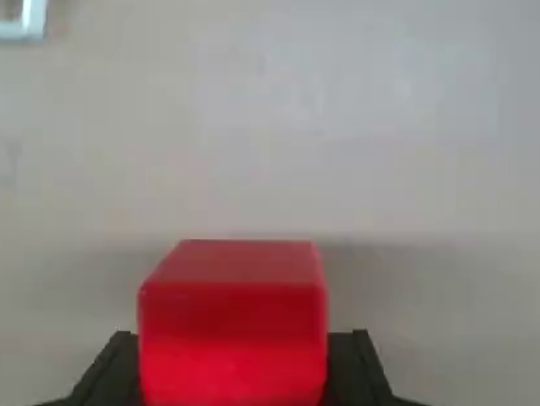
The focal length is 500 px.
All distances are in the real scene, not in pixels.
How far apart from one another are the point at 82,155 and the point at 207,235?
0.067 meters

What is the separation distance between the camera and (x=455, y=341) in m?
0.216

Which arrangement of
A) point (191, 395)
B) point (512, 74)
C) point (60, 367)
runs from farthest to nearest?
point (60, 367), point (512, 74), point (191, 395)

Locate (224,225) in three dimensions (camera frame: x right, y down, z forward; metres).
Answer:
(-0.020, 0.010, 0.220)

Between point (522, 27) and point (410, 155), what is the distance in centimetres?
7.1

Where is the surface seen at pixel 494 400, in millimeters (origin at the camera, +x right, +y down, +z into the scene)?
(97, 86, 216)

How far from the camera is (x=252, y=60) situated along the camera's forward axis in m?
0.215

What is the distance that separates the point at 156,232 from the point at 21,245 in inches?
2.50

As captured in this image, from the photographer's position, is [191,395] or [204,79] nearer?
[191,395]

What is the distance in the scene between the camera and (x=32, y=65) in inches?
8.74

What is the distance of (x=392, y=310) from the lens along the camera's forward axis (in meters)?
0.217

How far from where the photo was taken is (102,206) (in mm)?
224

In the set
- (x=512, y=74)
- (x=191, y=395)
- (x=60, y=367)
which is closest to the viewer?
(x=191, y=395)

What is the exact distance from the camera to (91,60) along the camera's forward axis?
220 mm

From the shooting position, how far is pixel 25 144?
8.83 inches

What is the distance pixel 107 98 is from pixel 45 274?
84mm

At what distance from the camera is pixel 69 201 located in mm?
225

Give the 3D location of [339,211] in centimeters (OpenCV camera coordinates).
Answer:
(3.0, 0.4, 21.6)

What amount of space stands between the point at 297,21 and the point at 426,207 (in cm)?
9.7

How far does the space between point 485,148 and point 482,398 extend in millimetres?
109

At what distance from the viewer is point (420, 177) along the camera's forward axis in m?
0.213

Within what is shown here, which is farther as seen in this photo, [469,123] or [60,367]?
[60,367]

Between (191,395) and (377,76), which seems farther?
(377,76)
